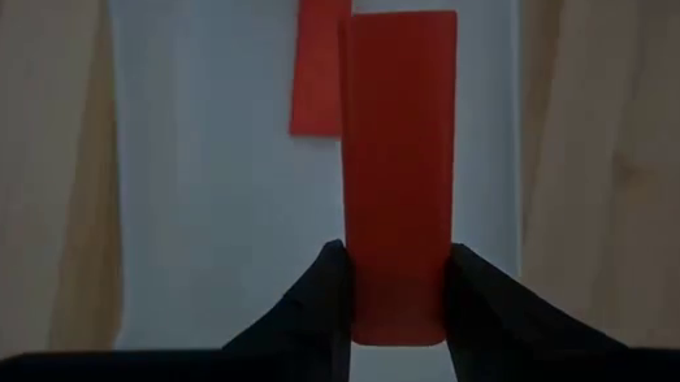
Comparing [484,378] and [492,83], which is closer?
[484,378]

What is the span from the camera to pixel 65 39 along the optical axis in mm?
209

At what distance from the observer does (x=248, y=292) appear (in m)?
0.22

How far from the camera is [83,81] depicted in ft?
0.69

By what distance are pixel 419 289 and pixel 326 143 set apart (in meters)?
0.13

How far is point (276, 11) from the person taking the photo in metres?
0.21

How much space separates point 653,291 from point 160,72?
30.4 centimetres

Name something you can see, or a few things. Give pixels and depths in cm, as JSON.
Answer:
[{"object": "red block", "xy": [398, 150], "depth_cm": 8.8}]

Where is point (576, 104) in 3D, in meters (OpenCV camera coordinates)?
(0.136, -0.050, 0.234)

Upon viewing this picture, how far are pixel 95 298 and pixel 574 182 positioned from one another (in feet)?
0.87

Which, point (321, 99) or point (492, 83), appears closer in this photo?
point (321, 99)

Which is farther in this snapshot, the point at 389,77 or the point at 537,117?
the point at 537,117

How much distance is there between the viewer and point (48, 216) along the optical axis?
21.1 centimetres

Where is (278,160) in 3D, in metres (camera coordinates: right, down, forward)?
(-0.031, -0.015, 0.216)

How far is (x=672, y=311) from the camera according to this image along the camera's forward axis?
0.24 meters

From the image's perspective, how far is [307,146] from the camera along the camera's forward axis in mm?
217

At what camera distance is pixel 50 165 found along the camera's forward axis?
0.21 metres

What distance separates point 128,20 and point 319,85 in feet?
0.33
